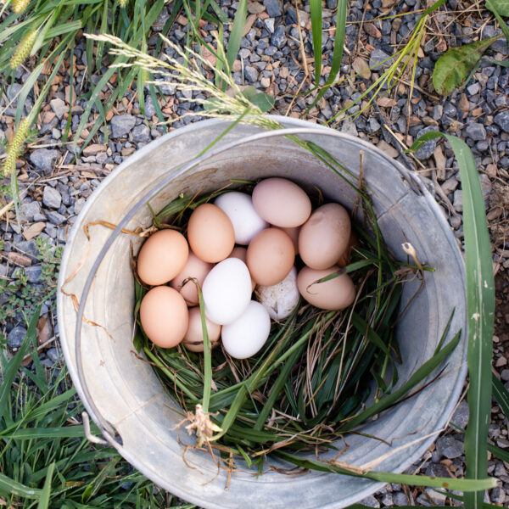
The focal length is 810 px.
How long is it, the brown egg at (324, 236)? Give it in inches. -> 2.3 inches
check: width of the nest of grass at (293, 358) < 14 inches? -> yes
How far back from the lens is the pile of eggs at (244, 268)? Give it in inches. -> 26.8 inches
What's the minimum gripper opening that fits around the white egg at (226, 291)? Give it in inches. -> 1.6 inches
